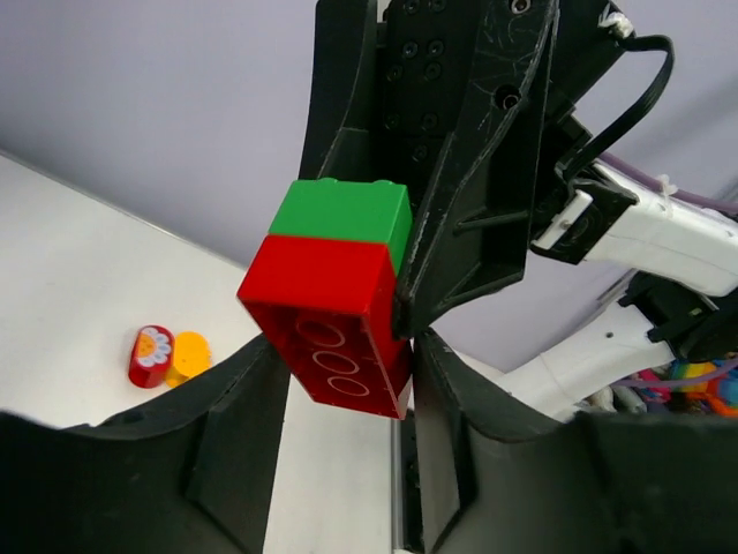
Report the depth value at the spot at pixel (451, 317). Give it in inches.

about 32.7 inches

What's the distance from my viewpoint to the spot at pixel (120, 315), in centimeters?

about 52.4 centimeters

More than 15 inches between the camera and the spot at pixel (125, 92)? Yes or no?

yes

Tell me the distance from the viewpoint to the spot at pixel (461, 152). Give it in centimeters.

about 12.7 centimeters

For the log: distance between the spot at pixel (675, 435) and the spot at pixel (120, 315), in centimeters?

about 58.1 centimeters

